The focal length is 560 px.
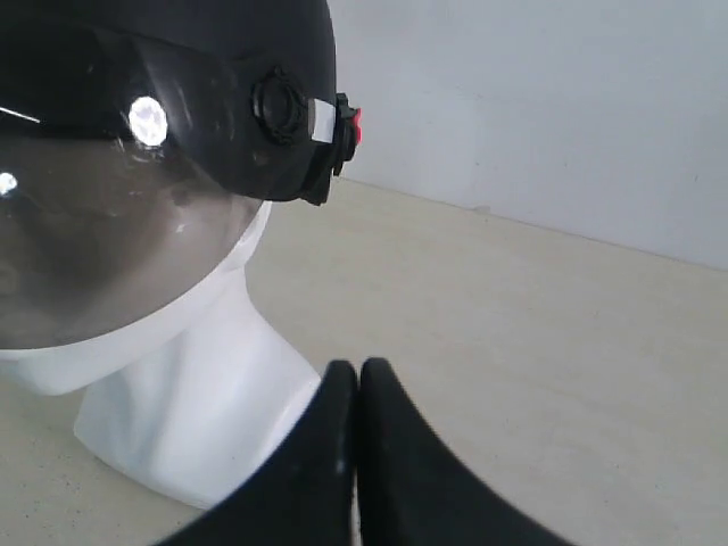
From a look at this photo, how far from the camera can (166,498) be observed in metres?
0.409

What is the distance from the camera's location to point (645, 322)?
21.38 inches

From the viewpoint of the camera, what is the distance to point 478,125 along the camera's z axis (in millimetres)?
658

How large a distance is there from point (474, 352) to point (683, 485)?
0.613ft

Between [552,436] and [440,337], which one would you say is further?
[440,337]

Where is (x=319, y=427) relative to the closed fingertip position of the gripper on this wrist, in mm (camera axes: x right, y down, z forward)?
(-6, -5, -33)

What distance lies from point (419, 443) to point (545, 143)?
597 mm

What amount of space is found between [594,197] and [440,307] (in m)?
0.222

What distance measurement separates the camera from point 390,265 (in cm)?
64.0

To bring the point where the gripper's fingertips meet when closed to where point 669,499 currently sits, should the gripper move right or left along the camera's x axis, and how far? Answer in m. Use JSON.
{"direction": "right", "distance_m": 0.215}

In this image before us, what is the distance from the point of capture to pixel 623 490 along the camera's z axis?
403 mm

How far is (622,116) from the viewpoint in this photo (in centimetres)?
57.0

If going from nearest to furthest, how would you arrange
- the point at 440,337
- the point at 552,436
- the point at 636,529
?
1. the point at 636,529
2. the point at 552,436
3. the point at 440,337

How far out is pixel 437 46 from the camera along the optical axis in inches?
24.92

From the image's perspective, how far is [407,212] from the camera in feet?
2.410

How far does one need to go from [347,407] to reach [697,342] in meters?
0.528

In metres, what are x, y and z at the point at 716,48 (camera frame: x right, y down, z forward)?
(0.311, -0.179, 0.497)

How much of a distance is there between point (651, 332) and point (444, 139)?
0.318 m

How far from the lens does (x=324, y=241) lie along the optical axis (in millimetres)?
689

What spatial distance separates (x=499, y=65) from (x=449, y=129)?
0.099 metres

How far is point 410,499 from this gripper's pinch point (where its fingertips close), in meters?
0.052

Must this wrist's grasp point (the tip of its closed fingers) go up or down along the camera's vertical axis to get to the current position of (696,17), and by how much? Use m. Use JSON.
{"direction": "up", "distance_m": 0.236}

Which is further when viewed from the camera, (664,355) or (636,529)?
(664,355)

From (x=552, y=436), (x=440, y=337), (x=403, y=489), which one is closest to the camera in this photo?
(x=403, y=489)

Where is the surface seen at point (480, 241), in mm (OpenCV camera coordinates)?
(140, -12, 670)

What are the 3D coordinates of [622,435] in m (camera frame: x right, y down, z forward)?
(0.203, 0.143, 0.442)
